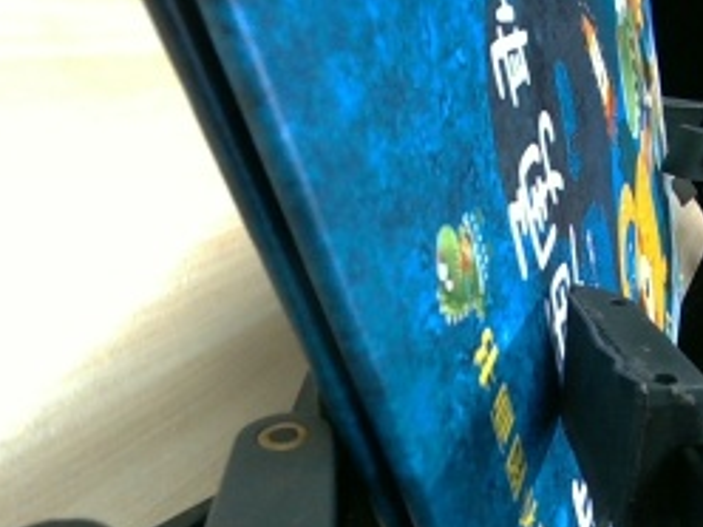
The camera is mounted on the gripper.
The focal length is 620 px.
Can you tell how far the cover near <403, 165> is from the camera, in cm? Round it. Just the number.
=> 7
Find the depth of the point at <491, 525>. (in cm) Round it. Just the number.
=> 8
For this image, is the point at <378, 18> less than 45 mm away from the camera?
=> Nope.
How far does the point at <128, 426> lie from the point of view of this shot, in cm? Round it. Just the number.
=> 14
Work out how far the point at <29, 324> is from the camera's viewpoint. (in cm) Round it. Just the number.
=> 14
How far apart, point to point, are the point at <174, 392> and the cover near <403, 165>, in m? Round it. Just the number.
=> 0.10
